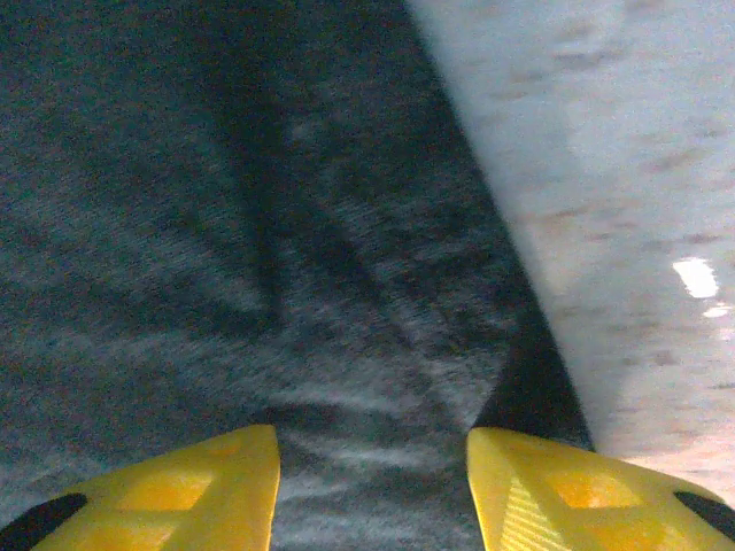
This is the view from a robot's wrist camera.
**For this image, determine the depth of the black t-shirt seen at <172, 230>. (in meters) Just the number.**
0.078

**Tell me the distance from the viewpoint to the spot at pixel <227, 243>. (in meters) Just the number.**
0.076

**please estimate depth for the spot at pixel <350, 276>
(in meters) Just the number.**
0.076

